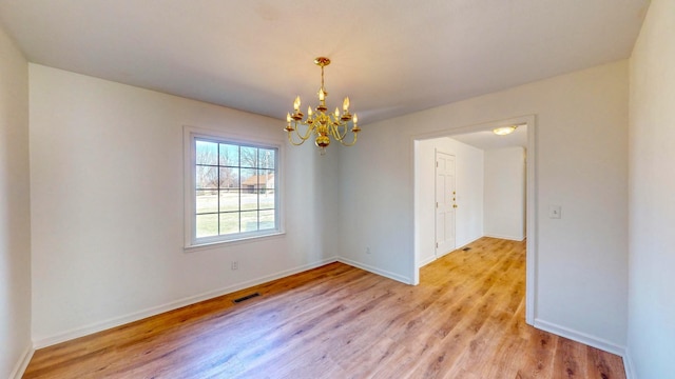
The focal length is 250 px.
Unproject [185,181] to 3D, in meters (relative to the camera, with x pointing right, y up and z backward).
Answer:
(-1.78, 0.09, -2.87)

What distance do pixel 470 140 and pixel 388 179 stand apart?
2.64 m

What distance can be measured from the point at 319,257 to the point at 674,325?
144 inches

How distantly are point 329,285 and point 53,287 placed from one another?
2.73 meters

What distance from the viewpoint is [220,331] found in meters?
2.36

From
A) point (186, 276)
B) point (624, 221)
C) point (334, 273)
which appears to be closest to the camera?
point (624, 221)

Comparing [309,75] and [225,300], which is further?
[225,300]

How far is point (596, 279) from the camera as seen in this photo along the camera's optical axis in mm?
2111

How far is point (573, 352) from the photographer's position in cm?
204

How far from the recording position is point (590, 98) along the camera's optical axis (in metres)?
2.12

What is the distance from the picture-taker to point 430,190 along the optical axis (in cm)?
447

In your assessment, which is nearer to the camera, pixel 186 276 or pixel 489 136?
pixel 186 276

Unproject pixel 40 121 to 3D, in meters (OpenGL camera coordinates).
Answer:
(-2.55, 0.58, -2.11)

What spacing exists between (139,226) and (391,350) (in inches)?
108

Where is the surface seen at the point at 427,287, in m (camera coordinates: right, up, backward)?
(1.22, -1.33, -3.32)

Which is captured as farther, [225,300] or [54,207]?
[225,300]

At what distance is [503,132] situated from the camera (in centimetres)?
371

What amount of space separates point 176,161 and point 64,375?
6.46 ft

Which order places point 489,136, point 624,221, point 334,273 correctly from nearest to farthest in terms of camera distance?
point 624,221, point 334,273, point 489,136

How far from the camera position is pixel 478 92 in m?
2.64

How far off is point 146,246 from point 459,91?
3.73m

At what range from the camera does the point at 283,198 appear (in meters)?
3.75

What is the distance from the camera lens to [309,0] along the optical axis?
136cm
